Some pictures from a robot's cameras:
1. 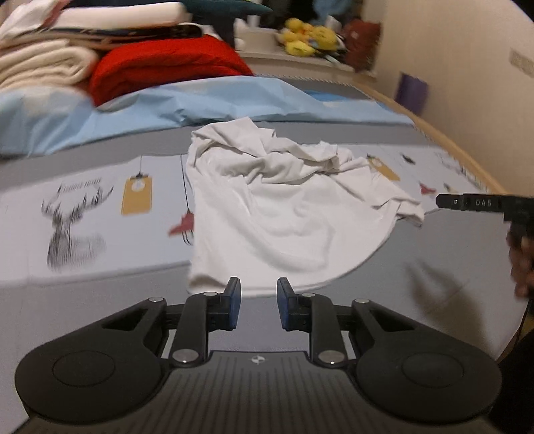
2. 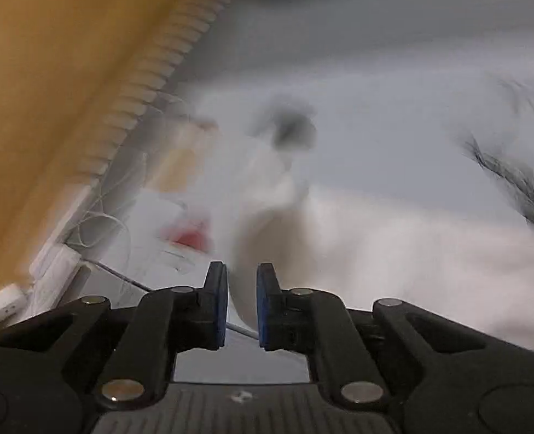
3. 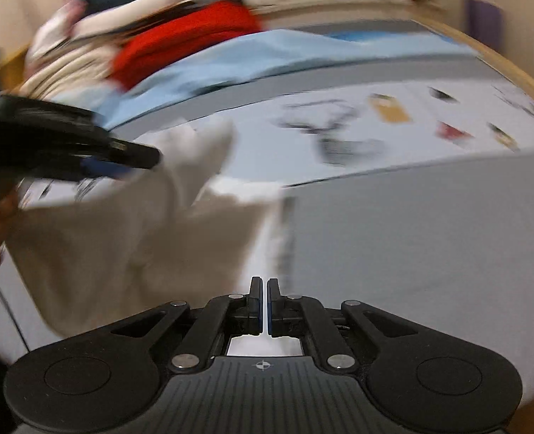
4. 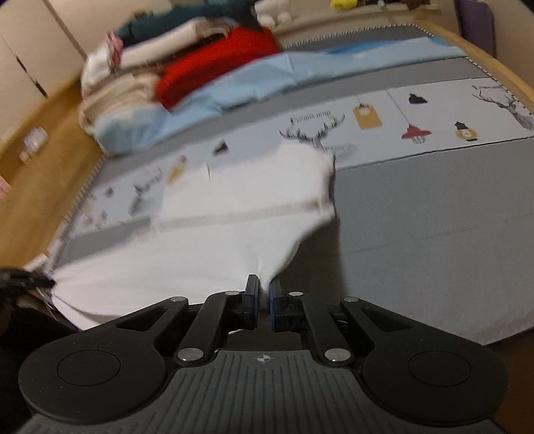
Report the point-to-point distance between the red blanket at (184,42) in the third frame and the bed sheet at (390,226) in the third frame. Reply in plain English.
It comes to 810 millimetres.
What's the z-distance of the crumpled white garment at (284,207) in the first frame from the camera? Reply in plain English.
457 millimetres from the camera.
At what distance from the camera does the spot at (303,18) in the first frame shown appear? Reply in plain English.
Estimated at 1580 millimetres.
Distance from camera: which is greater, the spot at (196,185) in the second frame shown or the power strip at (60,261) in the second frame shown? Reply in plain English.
The power strip at (60,261) in the second frame shown is the farther one.
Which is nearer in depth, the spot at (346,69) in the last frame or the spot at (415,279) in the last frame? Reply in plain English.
The spot at (415,279) in the last frame is closer.
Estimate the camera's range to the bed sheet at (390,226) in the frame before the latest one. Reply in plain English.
The bed sheet at (390,226) in the frame before the latest one sits about 318 millimetres away.
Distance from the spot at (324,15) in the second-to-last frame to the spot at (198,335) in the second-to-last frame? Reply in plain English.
~1449 millimetres
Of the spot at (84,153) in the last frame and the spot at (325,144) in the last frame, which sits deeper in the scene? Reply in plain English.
My answer is the spot at (84,153) in the last frame.
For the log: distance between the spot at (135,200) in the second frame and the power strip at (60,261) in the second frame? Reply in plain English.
roughly 179 millimetres
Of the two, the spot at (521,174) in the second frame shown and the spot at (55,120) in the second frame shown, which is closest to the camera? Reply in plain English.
Should be the spot at (521,174) in the second frame shown.
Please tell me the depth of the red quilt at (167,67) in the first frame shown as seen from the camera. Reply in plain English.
Somewhere near 619 millimetres.
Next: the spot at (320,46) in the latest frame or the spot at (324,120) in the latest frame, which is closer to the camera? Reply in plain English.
The spot at (324,120) in the latest frame, I think.
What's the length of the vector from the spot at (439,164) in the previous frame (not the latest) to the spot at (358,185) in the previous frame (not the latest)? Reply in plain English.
About 152 millimetres, straight-line.
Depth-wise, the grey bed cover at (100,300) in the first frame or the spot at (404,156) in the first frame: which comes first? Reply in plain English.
the grey bed cover at (100,300) in the first frame
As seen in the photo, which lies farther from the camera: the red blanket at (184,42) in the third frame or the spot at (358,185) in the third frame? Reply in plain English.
That's the red blanket at (184,42) in the third frame.
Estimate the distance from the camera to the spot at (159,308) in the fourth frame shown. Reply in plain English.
Its depth is about 81 millimetres.
